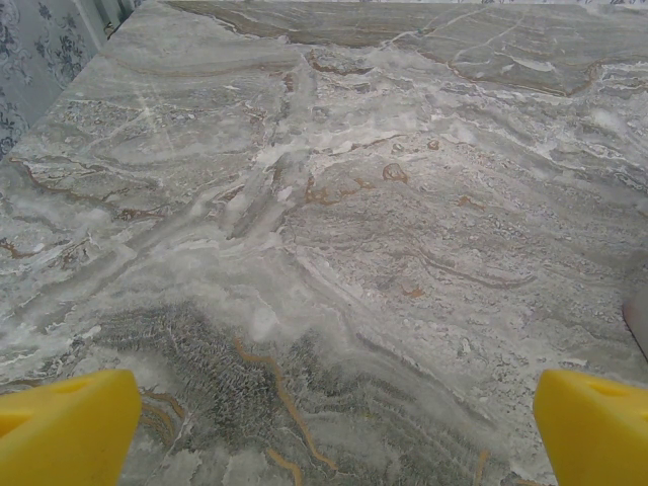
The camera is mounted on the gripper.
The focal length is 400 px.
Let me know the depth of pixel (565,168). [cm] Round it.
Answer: 22 centimeters.
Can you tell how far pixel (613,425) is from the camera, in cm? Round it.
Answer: 7 centimeters.
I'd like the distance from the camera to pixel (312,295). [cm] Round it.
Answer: 18 centimeters.
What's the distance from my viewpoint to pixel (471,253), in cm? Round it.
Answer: 19 centimeters.
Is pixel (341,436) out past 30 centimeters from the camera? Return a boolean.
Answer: False
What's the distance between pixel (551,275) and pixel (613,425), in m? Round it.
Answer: 0.12 meters.
